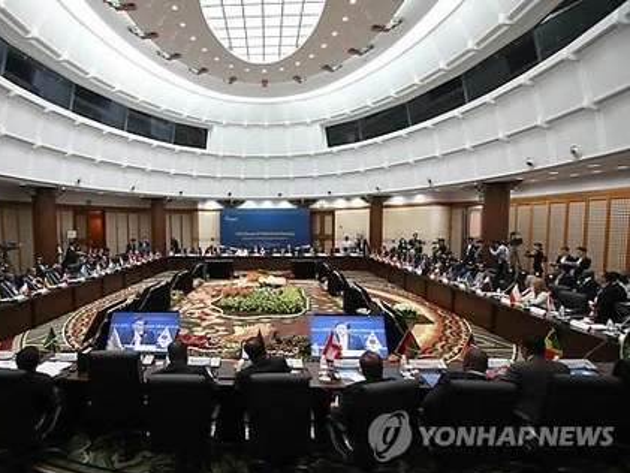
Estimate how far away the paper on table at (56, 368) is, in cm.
416.0
